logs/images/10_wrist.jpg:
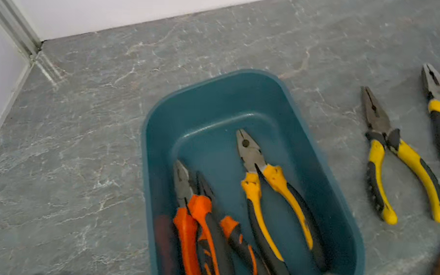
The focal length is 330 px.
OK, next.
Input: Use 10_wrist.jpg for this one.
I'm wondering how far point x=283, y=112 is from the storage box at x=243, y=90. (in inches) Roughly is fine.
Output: 2 inches
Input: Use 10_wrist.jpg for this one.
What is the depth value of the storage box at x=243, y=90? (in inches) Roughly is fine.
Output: 16 inches
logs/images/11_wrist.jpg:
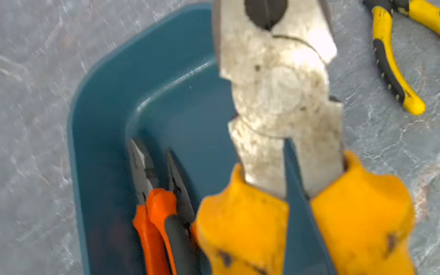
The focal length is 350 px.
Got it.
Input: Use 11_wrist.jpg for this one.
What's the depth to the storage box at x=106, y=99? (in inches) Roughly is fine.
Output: 12 inches
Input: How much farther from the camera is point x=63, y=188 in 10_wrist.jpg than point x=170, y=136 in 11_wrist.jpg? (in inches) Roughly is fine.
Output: 4 inches
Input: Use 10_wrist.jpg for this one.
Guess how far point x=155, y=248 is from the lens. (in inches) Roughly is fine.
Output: 11 inches
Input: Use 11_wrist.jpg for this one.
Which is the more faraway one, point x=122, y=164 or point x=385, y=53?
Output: Point x=122, y=164
